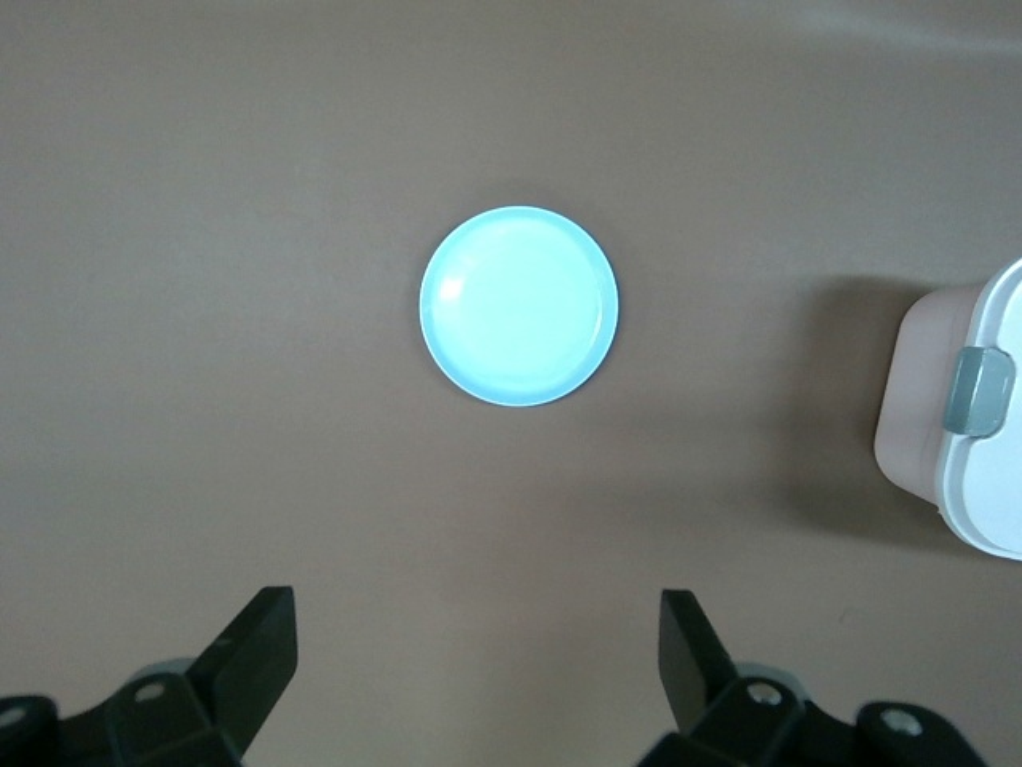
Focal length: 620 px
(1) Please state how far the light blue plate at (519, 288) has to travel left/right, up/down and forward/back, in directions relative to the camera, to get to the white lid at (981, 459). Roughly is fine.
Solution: 0.34 m to the right, 0.15 m down and 0.14 m back
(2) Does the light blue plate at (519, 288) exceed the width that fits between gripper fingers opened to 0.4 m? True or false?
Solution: False
